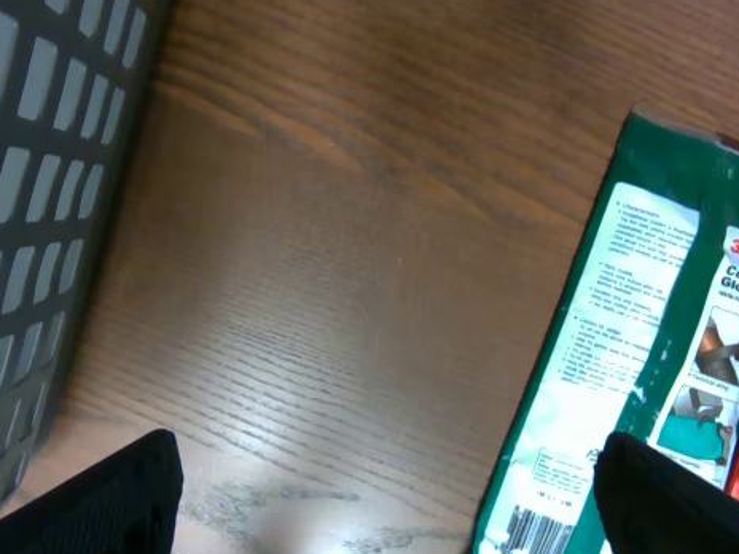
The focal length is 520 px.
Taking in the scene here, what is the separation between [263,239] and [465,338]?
12.9cm

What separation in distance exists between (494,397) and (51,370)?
0.24 m

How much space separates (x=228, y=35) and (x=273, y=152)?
0.220 ft

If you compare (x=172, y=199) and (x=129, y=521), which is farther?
(x=172, y=199)

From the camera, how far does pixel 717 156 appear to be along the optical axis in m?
0.29

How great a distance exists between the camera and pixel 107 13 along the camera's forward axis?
0.20 meters

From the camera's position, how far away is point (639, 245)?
28.6 centimetres

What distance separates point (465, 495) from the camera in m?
0.31

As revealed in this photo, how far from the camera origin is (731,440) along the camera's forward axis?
0.959 feet

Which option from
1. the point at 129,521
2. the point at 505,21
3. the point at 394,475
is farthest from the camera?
the point at 394,475

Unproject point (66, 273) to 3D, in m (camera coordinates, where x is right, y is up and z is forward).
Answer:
(-0.139, 0.002, 0.240)

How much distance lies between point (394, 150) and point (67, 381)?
23.0cm

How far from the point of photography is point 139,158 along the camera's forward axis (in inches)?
11.42

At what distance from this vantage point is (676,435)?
290 millimetres

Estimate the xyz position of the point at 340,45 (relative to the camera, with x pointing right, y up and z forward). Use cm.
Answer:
(-1.6, 12.8, 28.6)

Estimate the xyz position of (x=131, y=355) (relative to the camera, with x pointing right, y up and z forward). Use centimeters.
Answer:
(-13.7, -4.5, 30.0)

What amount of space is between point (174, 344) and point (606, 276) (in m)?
0.25

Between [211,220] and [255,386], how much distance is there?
0.10 meters

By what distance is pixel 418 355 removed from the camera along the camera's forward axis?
0.990 feet

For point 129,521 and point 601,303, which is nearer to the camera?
point 129,521

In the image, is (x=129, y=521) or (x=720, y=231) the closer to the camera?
(x=129, y=521)

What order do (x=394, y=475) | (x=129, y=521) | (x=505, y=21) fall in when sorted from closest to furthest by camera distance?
(x=129, y=521), (x=505, y=21), (x=394, y=475)

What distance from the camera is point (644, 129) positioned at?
0.29 meters
